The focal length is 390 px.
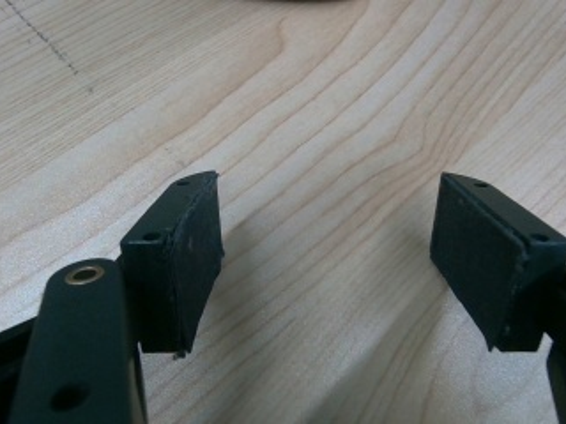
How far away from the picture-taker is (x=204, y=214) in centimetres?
8.6

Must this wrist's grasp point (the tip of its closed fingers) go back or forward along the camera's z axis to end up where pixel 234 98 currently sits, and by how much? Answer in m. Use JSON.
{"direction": "forward", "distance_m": 0.021}

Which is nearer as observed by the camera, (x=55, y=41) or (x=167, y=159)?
(x=167, y=159)

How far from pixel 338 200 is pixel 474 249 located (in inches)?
1.77

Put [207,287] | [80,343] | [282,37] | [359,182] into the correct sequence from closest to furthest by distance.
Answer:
[80,343] → [207,287] → [359,182] → [282,37]

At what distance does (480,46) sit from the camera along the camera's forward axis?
0.461 ft

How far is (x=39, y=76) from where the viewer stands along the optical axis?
0.138 m

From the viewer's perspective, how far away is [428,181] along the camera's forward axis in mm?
116

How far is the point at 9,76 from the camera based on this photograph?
139 millimetres

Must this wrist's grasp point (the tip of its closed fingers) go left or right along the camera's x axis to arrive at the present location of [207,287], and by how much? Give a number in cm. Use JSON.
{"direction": "left", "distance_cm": 3.3}

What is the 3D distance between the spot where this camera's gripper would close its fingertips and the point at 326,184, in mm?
12

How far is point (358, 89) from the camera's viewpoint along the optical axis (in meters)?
0.133

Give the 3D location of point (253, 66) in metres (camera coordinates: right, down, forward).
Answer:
(-0.010, -0.052, 0.138)

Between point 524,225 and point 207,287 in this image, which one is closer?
point 524,225

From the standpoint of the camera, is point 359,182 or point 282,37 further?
point 282,37

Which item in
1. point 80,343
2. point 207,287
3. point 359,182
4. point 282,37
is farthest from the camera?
point 282,37

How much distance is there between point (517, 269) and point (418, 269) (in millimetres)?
41

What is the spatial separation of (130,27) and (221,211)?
88mm

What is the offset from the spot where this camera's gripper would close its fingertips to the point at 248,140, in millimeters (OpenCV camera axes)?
(-27, -25, 14)

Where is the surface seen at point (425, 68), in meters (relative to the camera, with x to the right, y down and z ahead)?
(0.052, -0.052, 0.136)

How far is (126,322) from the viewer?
6.0cm

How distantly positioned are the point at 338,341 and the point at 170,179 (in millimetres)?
68

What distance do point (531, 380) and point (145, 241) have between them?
9.5 cm

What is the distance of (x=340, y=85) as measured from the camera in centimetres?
13.4

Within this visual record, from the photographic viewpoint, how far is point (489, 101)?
129mm

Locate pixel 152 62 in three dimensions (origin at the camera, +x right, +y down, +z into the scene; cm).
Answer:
(-4.7, -5.4, 14.0)

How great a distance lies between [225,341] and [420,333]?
5.0cm
